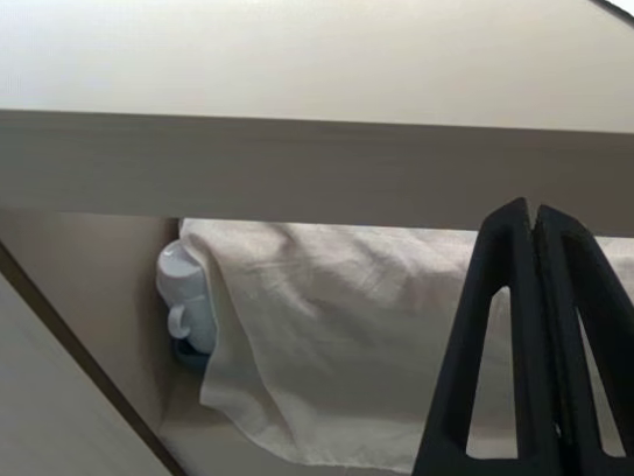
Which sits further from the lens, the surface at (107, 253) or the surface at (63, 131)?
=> The surface at (107, 253)
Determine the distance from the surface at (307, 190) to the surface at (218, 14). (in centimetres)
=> 13.5 centimeters
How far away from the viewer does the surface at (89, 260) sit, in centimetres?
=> 72.9 centimeters
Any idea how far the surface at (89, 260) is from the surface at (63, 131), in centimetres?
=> 24.5 centimeters
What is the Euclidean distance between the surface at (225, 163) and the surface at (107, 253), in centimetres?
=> 29.8 centimeters
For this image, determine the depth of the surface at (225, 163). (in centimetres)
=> 49.5 centimeters
